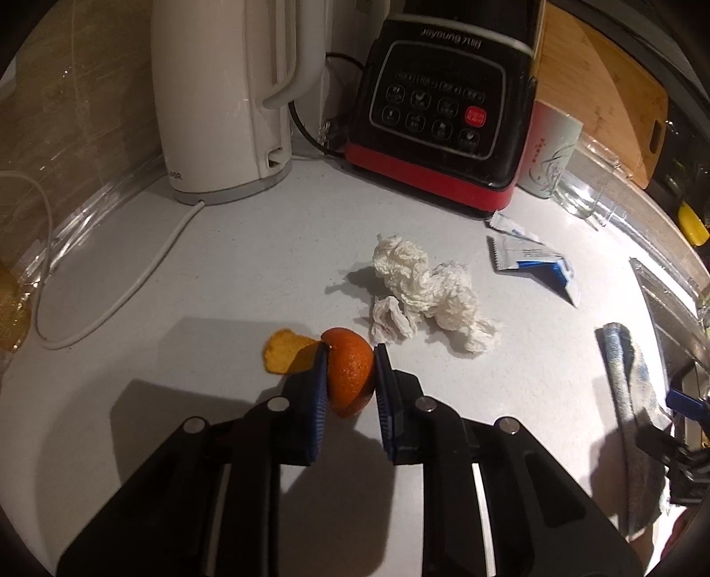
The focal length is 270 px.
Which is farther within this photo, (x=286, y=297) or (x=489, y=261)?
(x=489, y=261)

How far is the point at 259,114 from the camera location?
0.634 feet

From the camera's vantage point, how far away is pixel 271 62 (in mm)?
160

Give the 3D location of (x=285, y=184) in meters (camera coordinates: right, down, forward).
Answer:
(-0.067, -0.108, 0.264)

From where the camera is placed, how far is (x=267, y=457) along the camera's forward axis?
53mm

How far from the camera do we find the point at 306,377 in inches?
3.51

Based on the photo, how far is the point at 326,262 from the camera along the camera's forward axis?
0.195 m

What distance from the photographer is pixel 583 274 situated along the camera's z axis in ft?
0.715

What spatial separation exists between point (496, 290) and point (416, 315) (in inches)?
3.30

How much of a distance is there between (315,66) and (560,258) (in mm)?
249

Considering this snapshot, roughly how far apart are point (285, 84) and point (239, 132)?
6.2 cm

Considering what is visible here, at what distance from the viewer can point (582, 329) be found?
0.171 m

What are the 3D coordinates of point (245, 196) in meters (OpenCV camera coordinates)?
(-0.102, -0.090, 0.243)

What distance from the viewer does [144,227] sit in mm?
212

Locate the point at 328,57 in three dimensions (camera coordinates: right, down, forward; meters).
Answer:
(-0.025, -0.258, 0.222)

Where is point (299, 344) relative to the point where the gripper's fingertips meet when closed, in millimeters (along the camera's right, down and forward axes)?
(-26, -7, 6)

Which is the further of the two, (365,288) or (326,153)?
(326,153)

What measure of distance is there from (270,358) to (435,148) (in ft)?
0.726

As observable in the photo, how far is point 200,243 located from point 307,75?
0.157 m

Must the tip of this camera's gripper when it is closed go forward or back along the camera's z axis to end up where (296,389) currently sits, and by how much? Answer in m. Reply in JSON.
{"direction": "back", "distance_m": 0.046}

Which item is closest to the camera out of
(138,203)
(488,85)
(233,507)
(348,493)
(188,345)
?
(233,507)

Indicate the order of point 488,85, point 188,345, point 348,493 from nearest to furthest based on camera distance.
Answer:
point 348,493 → point 188,345 → point 488,85

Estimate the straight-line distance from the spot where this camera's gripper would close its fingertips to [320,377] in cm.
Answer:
4.3

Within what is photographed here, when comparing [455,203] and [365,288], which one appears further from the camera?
[455,203]

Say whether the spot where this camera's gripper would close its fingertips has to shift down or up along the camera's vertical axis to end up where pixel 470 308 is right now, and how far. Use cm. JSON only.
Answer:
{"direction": "up", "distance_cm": 2.4}

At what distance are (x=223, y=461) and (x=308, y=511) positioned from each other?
65mm

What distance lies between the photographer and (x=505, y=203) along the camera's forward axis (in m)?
0.240
